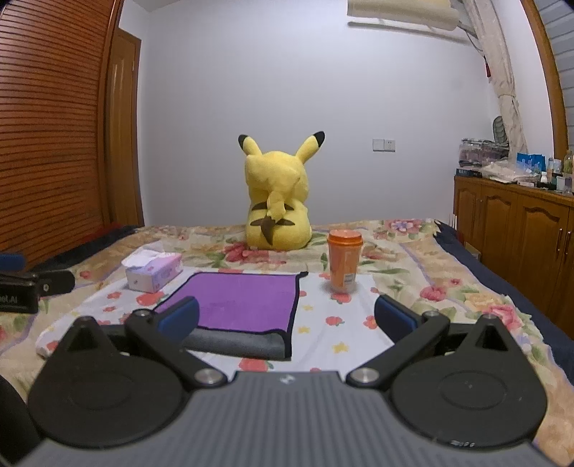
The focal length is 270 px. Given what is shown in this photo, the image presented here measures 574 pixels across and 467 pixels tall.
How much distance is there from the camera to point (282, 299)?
0.566 meters

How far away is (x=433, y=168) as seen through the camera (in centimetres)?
174.5

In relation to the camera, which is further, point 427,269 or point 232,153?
point 232,153

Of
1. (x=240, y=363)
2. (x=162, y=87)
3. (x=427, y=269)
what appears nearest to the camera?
(x=240, y=363)

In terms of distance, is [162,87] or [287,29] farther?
[162,87]

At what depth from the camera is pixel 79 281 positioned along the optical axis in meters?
0.606

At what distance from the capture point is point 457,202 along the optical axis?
171.1 centimetres

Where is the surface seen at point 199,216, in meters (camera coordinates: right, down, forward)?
(-0.722, -0.165, 2.043)

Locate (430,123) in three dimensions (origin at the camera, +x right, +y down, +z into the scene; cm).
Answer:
(105.8, -85.1, 165.6)

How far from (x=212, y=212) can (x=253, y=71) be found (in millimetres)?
1141

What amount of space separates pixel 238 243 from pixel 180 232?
330 mm

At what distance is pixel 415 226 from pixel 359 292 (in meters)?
0.659

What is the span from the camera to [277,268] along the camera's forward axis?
2.612 ft

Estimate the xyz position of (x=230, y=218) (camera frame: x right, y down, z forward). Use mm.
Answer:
(-455, -140, 2019)

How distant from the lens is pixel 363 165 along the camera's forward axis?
71.57 inches

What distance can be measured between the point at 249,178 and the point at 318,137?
334 mm

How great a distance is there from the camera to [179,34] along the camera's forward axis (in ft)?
5.379

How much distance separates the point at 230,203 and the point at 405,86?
1623 millimetres

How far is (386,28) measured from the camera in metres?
1.494

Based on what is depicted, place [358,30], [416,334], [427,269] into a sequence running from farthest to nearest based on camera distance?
[358,30], [427,269], [416,334]

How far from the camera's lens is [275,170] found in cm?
87.1

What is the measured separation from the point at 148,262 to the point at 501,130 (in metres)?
2.319

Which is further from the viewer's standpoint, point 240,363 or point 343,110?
point 343,110
